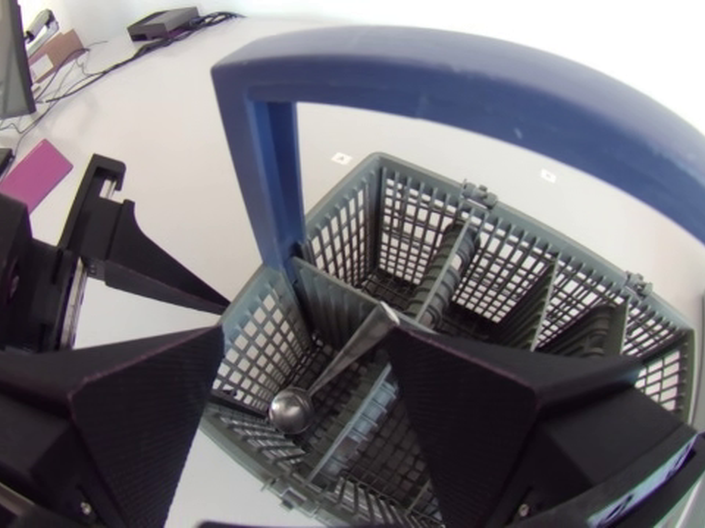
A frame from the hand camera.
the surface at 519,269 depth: 0.17 m.
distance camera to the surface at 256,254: 0.28 m.
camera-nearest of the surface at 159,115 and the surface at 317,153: The surface at 317,153.
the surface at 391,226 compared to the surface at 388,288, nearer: The surface at 391,226.
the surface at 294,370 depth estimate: 0.20 m.
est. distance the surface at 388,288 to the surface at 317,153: 0.18 m.
